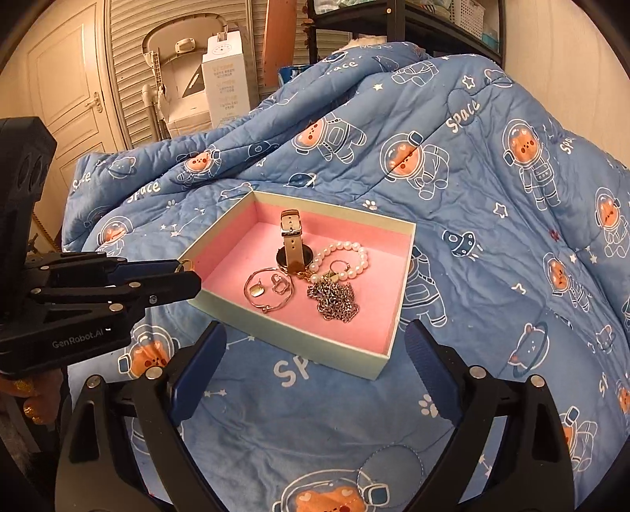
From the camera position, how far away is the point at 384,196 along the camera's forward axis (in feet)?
1.067

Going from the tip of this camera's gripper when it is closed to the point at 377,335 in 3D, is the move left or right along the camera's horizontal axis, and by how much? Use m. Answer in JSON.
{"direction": "right", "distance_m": 0.054}

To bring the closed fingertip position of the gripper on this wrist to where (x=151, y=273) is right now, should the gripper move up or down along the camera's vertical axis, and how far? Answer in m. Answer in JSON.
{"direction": "up", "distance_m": 0.023}

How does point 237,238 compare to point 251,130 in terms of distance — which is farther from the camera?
point 251,130

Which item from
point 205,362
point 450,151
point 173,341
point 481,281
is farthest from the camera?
point 450,151

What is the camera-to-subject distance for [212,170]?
0.368 metres

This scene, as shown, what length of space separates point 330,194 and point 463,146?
8.37 inches

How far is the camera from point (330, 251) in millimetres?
272

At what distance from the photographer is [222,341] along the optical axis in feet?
0.334

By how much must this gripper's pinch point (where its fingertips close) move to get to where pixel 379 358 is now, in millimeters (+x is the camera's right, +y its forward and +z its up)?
(39, 7, -28)

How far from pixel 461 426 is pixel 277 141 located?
41.9 cm

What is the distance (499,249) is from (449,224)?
81mm

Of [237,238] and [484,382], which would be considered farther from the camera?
[237,238]

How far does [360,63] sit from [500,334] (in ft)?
1.504

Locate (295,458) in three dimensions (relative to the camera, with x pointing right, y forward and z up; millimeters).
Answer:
(-14, 125, -143)

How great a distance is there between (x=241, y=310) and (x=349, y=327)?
0.095 metres

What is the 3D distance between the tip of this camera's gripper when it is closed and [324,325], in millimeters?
83

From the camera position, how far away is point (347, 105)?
0.301 m

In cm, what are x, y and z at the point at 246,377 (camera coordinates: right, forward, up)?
(-5.4, 17.0, -9.9)

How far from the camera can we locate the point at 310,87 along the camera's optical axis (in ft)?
1.113

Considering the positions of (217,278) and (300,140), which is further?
(300,140)

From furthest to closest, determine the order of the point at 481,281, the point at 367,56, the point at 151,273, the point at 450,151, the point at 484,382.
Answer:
1. the point at 367,56
2. the point at 450,151
3. the point at 481,281
4. the point at 151,273
5. the point at 484,382

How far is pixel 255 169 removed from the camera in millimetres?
385

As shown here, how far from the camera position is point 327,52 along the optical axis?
1262mm

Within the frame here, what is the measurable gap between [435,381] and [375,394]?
0.103 metres

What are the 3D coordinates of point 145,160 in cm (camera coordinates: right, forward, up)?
(-29.5, 32.5, 16.3)

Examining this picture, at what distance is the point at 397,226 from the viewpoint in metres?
0.240
